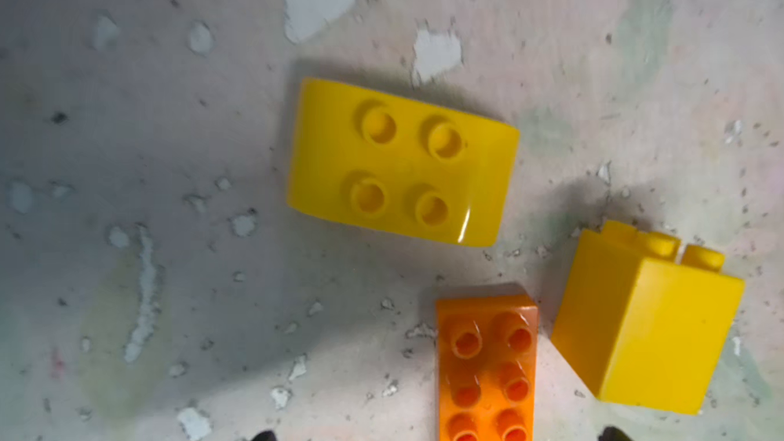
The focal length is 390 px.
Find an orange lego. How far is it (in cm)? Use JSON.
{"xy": [487, 328], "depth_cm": 12.1}
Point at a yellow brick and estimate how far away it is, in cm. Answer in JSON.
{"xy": [401, 166], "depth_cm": 9.7}
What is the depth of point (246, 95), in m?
0.106
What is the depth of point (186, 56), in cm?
10.2
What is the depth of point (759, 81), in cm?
12.8
